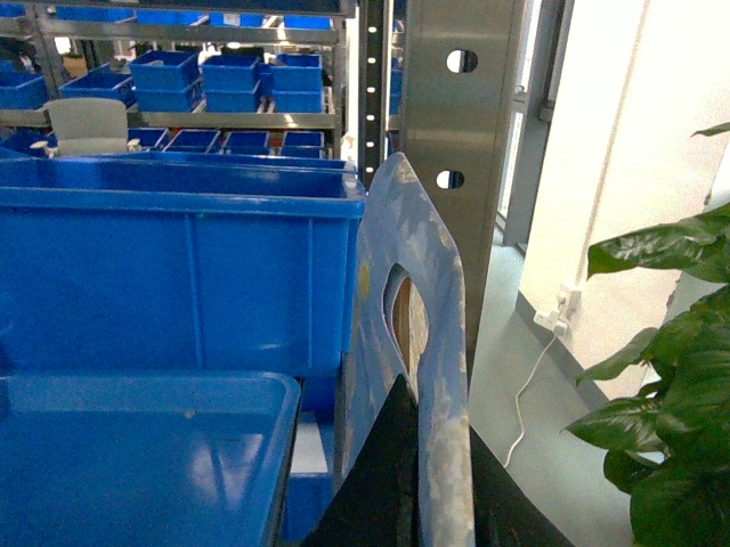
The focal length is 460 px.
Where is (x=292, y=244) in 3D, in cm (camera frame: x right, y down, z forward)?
(-6.7, -3.4, 38.1)

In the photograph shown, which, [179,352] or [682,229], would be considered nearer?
[179,352]

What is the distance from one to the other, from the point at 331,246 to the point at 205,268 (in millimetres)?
107

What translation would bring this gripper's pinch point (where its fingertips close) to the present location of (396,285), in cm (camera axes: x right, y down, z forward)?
(-0.3, -2.3, 1.2)

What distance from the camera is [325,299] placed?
0.402 m

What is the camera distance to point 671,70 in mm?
1150

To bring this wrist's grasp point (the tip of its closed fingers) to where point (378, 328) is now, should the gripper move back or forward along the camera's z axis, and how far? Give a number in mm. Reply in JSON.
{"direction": "forward", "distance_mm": 21}

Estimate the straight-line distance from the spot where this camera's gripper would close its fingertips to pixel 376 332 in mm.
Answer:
25

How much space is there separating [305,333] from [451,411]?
0.347 metres

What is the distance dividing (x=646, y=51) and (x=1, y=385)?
1.535 metres

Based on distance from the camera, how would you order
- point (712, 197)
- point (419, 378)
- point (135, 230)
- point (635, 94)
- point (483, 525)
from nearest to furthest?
point (483, 525) → point (419, 378) → point (135, 230) → point (712, 197) → point (635, 94)

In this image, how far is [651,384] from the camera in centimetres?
91.6

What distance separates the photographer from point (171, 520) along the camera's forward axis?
0.295 m

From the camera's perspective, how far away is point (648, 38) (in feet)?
3.992

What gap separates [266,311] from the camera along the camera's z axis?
0.400 m

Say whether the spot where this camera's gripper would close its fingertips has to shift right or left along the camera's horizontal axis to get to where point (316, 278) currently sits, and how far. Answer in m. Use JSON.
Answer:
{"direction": "left", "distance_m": 0.058}

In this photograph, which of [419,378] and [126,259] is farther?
[126,259]

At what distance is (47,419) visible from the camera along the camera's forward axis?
0.378 m

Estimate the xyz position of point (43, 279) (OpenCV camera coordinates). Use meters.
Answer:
(-0.275, -0.004, 0.378)

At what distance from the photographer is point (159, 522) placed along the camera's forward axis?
0.960ft

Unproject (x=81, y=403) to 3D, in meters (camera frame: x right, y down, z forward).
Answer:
(-0.252, 0.103, 0.391)

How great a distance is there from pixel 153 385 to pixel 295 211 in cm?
19.7

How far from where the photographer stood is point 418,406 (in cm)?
8.3

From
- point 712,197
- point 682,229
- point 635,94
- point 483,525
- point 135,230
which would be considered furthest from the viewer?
point 635,94

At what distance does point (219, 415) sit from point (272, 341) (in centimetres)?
7.6

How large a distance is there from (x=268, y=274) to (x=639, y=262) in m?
0.727

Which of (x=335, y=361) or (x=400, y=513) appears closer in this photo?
(x=400, y=513)
